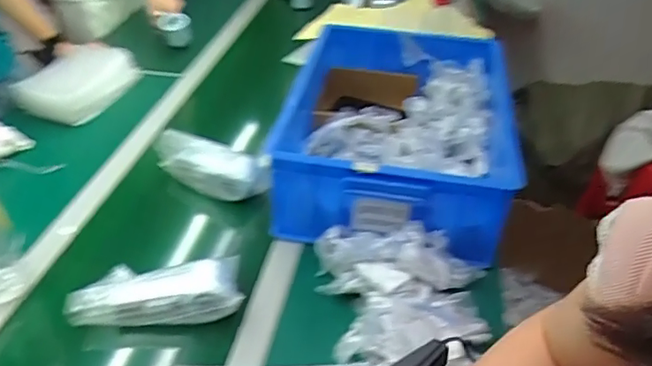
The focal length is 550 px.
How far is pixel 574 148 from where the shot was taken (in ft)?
5.662

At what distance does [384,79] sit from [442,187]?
1.460 ft

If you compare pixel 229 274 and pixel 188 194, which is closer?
pixel 229 274

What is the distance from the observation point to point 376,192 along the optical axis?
747 millimetres

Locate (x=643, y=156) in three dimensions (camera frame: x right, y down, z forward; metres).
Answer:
(0.763, -0.063, 1.332)

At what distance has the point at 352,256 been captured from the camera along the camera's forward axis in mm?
743

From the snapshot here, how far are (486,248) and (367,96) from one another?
0.490 meters

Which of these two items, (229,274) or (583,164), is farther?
(583,164)

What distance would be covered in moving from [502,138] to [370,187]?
0.288m

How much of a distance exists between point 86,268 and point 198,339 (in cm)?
36.1

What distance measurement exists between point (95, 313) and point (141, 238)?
0.324m

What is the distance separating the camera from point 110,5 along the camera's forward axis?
4.913ft

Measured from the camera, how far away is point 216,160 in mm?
941

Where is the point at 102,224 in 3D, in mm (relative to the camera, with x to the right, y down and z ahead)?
(-398, 73, 982)

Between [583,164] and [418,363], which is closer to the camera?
[418,363]

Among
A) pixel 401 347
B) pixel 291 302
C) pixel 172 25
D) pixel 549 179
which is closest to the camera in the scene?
pixel 401 347

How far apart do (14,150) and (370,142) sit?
635 millimetres

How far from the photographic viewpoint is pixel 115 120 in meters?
1.178

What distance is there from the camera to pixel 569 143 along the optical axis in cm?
172.0

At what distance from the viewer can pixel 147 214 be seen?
0.996m

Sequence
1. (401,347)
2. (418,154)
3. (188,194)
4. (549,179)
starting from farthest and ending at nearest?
(549,179), (188,194), (418,154), (401,347)

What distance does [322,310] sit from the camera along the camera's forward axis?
73.5 centimetres

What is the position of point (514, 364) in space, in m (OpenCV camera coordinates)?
(0.147, 0.141, 0.432)
